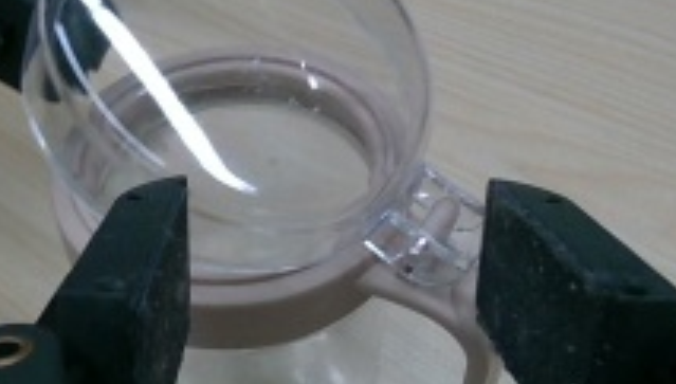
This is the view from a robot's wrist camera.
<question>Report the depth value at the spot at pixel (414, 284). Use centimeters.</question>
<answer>12.2</answer>
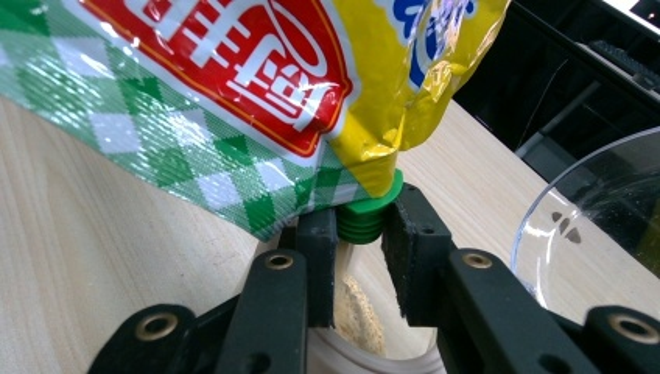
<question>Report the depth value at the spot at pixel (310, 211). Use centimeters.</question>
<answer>8.5</answer>
